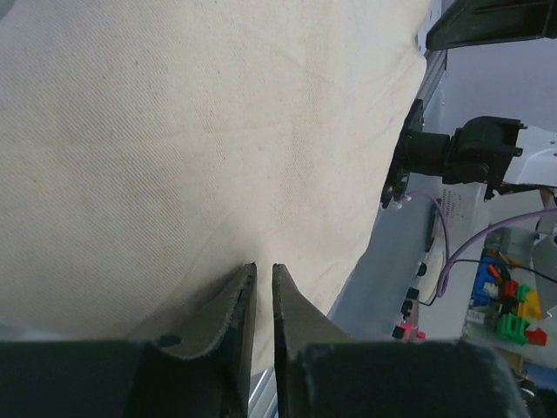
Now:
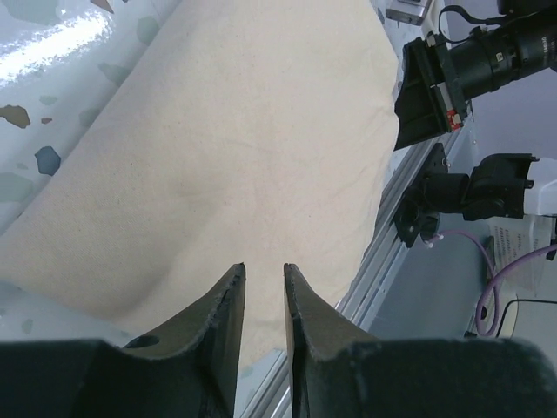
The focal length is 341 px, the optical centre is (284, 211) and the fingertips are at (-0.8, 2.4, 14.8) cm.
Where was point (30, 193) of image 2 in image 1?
out of view
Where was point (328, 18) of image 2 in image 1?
out of view
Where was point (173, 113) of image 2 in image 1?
out of view
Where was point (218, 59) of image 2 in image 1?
out of view
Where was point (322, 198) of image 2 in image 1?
[352, 147]
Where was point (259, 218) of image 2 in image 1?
[292, 172]
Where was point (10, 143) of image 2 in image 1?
out of view
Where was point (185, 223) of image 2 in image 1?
[210, 176]
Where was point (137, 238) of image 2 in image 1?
[142, 199]
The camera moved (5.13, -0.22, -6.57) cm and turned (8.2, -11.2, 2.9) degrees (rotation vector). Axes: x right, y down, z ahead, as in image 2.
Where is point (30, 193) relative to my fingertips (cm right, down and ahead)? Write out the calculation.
Match in image 1: out of view, so can't triangulate
Estimated depth ≈ 18.1 cm
Right of the camera ≈ -13.7 cm
Down from the camera ≈ -1.0 cm
Offset = (right, down, depth) − fingertips = (-13.7, -1.0, 18.1) − (-0.8, 2.4, 14.8) = (-12.9, -3.4, 3.3) cm
Would closing now pinch that exact spot? no
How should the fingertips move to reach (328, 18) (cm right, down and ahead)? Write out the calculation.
Match in image 1: out of view, so can't triangulate
Estimated depth ≈ 24.7 cm
Right of the camera ≈ 3.3 cm
Down from the camera ≈ -14.2 cm
Offset = (right, down, depth) − fingertips = (3.3, -14.2, 24.7) − (-0.8, 2.4, 14.8) = (4.1, -16.6, 9.9) cm
Would closing now pinch that exact spot? no
